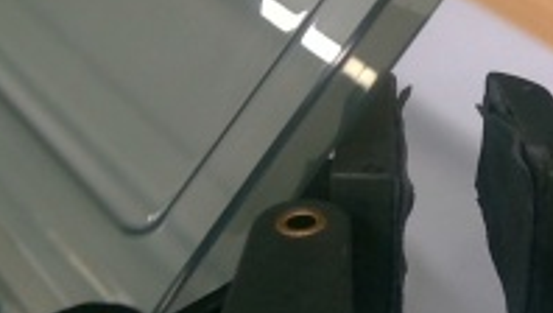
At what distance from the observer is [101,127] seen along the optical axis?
6.64 inches

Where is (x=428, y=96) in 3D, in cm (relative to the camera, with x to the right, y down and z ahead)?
(4.0, -1.5, 15.4)

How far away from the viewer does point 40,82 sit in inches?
7.08

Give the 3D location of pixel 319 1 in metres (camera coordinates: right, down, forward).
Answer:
(0.013, -0.046, 0.177)

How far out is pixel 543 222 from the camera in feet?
0.233

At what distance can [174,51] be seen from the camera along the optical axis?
177 mm

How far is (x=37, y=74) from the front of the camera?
182 mm

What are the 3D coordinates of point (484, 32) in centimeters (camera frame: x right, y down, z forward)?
(5.8, -3.5, 16.1)

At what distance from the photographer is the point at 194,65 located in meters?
0.173

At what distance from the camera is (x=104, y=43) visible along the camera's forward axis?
0.599ft

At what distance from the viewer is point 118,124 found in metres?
0.168

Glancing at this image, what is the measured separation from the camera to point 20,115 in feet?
0.575
